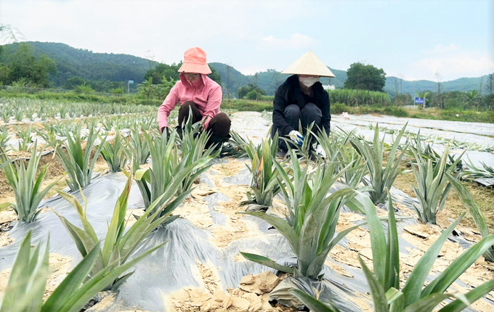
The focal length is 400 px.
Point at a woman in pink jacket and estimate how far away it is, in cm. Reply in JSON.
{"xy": [196, 98], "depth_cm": 353.6}
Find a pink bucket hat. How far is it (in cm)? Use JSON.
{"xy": [195, 62], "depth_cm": 326.4}
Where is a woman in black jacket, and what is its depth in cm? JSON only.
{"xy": [301, 101], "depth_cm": 359.1}
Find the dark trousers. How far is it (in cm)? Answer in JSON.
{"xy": [213, 125], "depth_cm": 337.9}
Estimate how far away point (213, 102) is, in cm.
348.0
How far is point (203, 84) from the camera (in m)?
3.53
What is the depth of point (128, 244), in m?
1.50
